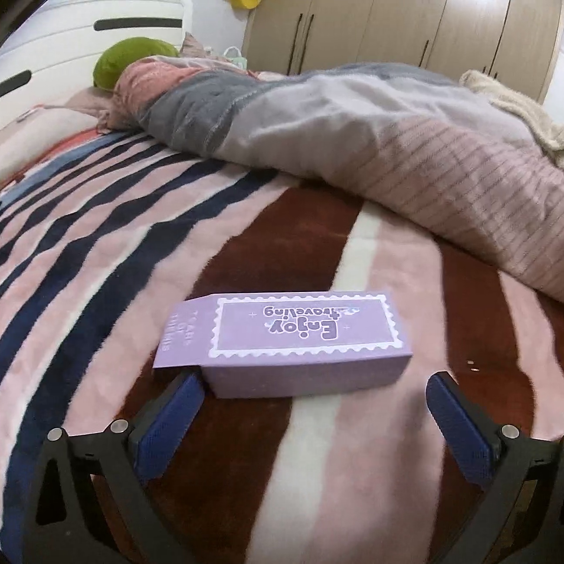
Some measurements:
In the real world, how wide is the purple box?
4.5 centimetres
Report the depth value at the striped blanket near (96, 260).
14.7 centimetres
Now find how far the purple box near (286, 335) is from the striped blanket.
15.8 centimetres
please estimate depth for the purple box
10.5 centimetres
